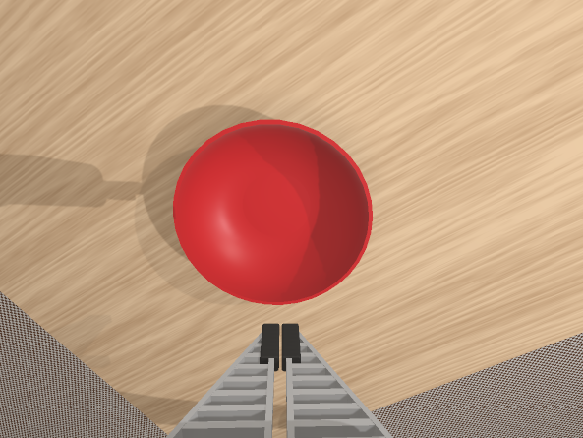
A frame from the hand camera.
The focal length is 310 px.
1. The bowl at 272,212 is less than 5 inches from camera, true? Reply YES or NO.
NO
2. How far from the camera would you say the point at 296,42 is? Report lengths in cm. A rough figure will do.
Seen from the camera, the point at 296,42 lies at a depth of 23 centimeters.
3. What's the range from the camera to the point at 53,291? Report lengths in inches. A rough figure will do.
The point at 53,291 sits 13 inches from the camera.
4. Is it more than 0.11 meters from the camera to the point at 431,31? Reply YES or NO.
YES
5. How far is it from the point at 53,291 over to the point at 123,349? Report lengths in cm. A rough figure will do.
Measured in 3D, the distance from the point at 53,291 to the point at 123,349 is 10 centimeters.
